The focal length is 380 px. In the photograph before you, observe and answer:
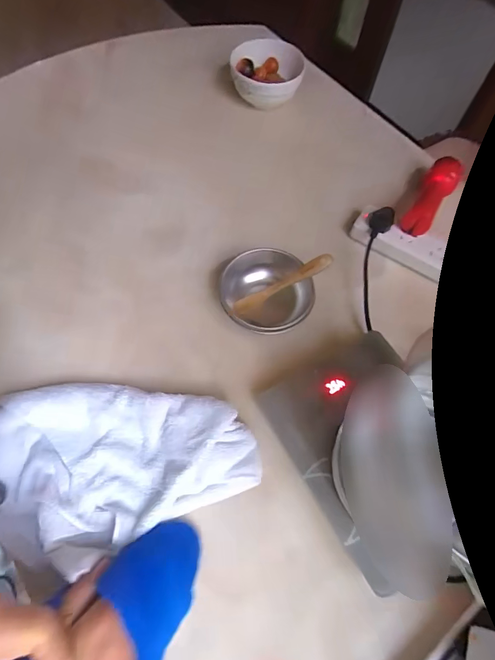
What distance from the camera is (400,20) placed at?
5.543 ft

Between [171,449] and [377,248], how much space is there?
1.281 ft

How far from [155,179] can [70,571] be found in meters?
0.524

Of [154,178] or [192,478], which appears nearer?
[192,478]

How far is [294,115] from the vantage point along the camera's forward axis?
689 millimetres

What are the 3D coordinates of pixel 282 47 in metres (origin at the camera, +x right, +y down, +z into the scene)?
(0.063, -0.501, 0.678)

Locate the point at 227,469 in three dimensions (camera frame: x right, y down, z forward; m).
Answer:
(-0.022, 0.154, 0.420)

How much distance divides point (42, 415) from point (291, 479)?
0.290 metres

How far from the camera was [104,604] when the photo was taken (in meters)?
0.326

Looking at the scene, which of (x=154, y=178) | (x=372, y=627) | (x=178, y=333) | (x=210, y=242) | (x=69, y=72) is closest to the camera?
(x=372, y=627)

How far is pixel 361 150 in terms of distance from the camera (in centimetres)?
64.2

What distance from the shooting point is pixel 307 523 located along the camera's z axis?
1.349ft

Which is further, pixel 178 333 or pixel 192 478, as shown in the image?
pixel 178 333

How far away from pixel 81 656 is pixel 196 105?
2.824ft

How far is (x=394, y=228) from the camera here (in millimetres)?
545

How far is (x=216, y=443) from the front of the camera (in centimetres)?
42.3

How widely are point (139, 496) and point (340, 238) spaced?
441mm

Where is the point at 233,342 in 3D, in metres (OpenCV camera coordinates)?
(-0.018, 0.016, 0.488)

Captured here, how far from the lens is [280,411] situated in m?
0.445

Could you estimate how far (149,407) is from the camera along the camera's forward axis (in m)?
0.429

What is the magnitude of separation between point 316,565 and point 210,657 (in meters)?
0.133

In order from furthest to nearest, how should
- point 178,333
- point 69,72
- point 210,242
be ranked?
point 69,72 → point 210,242 → point 178,333

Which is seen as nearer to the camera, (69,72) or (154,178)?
(154,178)
